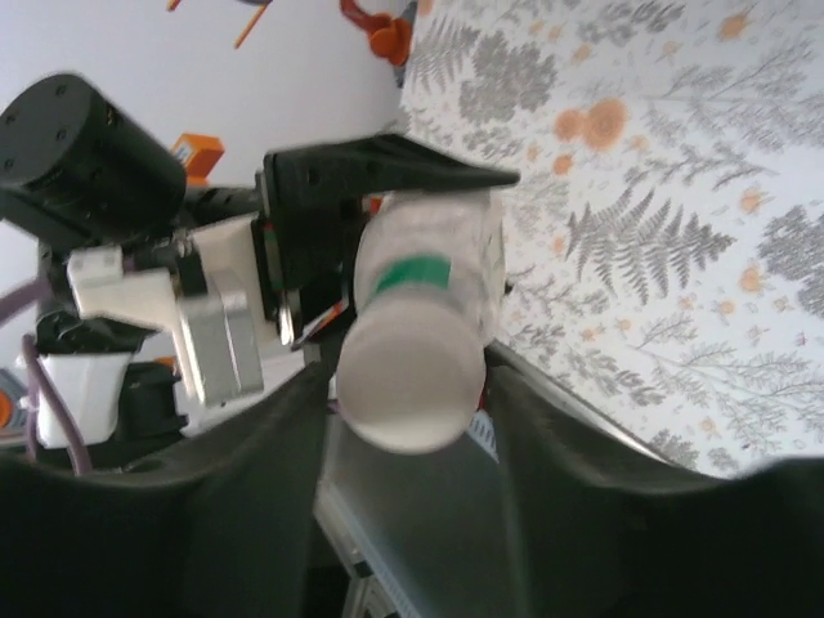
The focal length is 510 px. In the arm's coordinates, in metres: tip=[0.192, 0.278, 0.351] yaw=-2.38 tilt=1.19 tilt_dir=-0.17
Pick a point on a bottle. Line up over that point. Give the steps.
Bottle: pixel (430, 251)
Where the gripper would land: (408, 372)
Gap right in the image ≈ -0.026 m (measured in the arm's xy plane; from this camera angle, the point appears right of the landing spot)
Gap up in the image ≈ 0.038 m
Image right, in the arm's axes = (cos(yaw), sin(yaw)) = (cos(-2.38), sin(-2.38)) = (-0.724, -0.690)
Image up, in the arm's axes = (-sin(yaw), cos(yaw)) = (0.690, -0.724)
Move = gap right × image right + gap up × image up = -0.026 × (-0.724, -0.690) + 0.038 × (0.690, -0.724) = (0.045, -0.010) m
Target = tip + move = (0.192, 0.278) + (0.045, -0.010) = (0.237, 0.268) m
Distance to move = √(0.045² + (-0.010)²) = 0.046 m
Lined up already (within 0.02 m)? 0.046 ≥ 0.02, so no
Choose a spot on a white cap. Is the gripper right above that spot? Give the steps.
White cap: pixel (410, 366)
Where the gripper would land: (408, 372)
Gap right in the image ≈ 0.015 m
Gap up in the image ≈ 0.004 m
Image right, in the arm's axes = (cos(yaw), sin(yaw)) = (cos(-2.38), sin(-2.38)) = (-0.724, -0.690)
Image up, in the arm's axes = (-sin(yaw), cos(yaw)) = (0.690, -0.724)
Move = gap right × image right + gap up × image up = 0.015 × (-0.724, -0.690) + 0.004 × (0.690, -0.724) = (-0.008, -0.013) m
Target = tip + move = (0.192, 0.278) + (-0.008, -0.013) = (0.184, 0.265) m
Distance to move = √((-0.008)² + (-0.013)²) = 0.015 m
Lined up (within 0.02 m)? 0.015 < 0.02, so yes
